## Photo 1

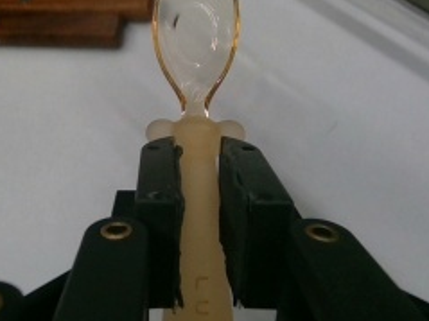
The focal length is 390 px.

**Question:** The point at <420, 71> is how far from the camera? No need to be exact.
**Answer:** 0.18 meters

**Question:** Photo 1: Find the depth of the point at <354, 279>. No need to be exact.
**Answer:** 0.06 meters

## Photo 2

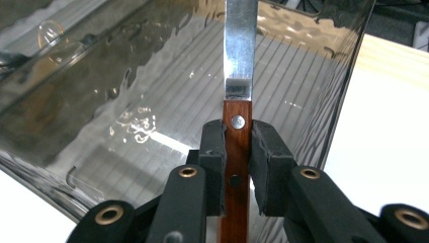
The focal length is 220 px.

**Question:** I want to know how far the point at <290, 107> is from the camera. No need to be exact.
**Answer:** 0.21 meters

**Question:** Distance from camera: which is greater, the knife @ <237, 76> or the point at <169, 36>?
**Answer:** the point at <169, 36>

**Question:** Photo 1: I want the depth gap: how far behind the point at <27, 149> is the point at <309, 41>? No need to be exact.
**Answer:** 0.03 meters

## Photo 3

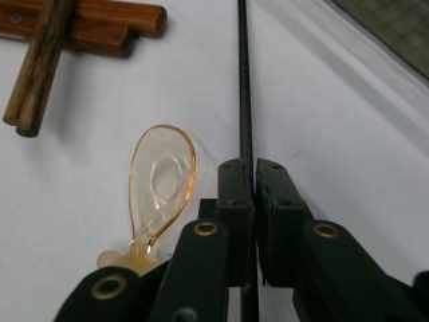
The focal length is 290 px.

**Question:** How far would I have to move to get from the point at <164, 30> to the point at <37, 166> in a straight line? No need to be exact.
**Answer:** 0.09 meters

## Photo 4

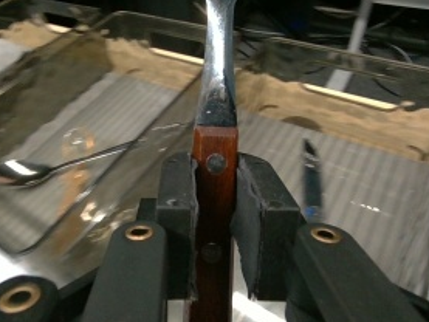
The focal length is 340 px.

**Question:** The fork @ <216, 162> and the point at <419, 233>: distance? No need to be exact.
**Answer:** 0.18 meters

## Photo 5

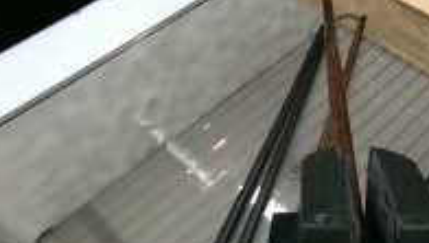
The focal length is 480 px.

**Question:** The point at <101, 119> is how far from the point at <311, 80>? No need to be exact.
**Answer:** 0.13 meters

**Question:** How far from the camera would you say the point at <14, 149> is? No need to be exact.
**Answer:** 0.24 meters

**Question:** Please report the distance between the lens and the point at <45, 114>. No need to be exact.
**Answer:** 0.24 meters

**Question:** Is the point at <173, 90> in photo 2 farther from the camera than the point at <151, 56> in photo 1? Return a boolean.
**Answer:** true

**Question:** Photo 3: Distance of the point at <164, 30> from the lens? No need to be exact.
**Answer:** 0.16 meters

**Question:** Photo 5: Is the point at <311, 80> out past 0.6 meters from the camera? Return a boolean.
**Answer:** false

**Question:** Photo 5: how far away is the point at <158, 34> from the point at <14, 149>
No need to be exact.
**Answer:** 0.09 meters

